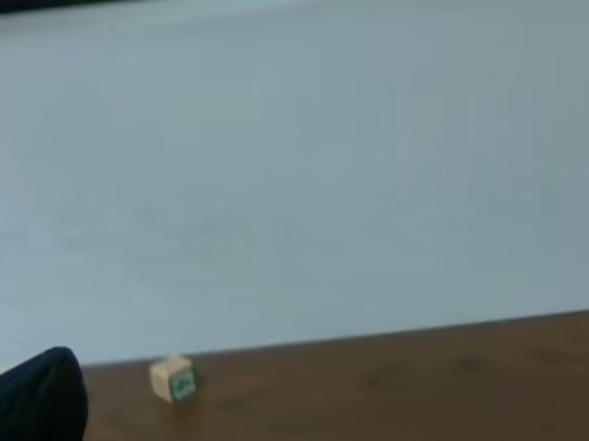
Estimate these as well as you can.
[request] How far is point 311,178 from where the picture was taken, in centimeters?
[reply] Depth: 61.5 cm.
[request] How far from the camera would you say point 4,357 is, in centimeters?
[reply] Maybe 70.6 cm.
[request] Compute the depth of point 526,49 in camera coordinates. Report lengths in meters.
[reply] The camera is 0.559 m from point 526,49.
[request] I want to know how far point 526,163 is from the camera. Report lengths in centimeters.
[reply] Roughly 59.1 cm.
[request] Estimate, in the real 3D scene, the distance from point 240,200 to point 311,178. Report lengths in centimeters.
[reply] About 7.6 cm.
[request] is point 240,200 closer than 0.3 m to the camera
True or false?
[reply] false
